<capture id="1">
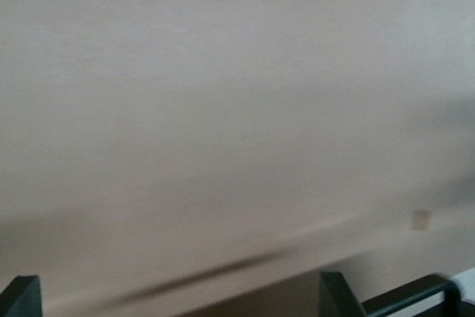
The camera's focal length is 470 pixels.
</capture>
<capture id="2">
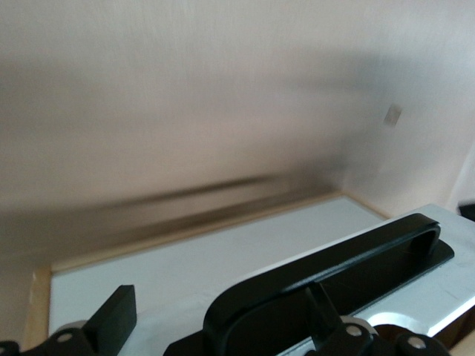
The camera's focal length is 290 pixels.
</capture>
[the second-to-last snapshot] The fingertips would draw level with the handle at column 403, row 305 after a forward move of 165 millimeters.
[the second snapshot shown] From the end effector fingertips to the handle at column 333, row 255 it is 65 millimeters.
